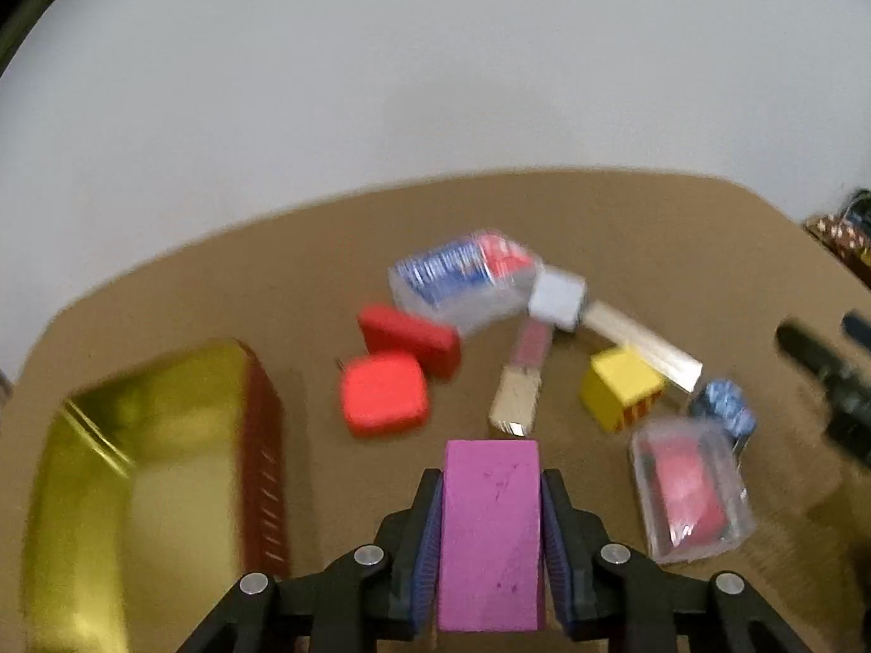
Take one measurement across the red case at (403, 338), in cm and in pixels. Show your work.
Real size ≈ 6.7 cm
Opposite edges: (358, 324), (460, 357)
Size in the image = √((460 - 358)² + (357 - 324)²) = 107 px
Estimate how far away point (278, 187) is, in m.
0.375
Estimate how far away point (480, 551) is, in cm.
9.4
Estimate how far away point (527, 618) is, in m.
0.083
